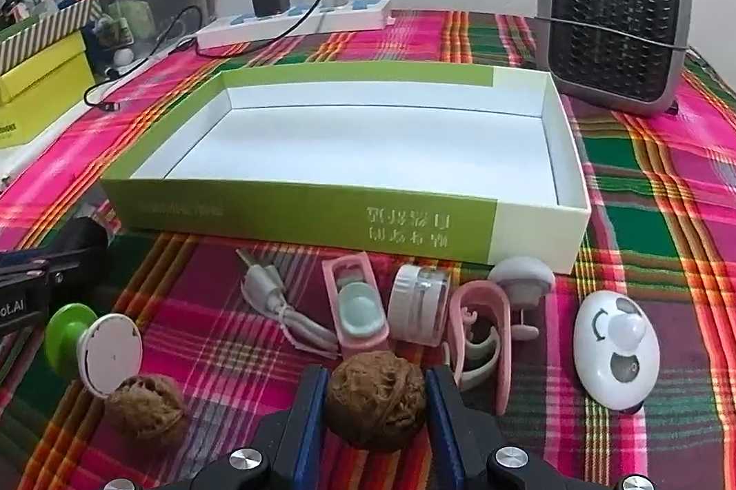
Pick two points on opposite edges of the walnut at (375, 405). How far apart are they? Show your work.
Real span: about 2.6 cm
Edges: (375, 351), (375, 451)
Span in the image = 451 - 351 = 100 px
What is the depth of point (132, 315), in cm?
17.6
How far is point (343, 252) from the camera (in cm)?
19.1
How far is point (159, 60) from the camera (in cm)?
48.7
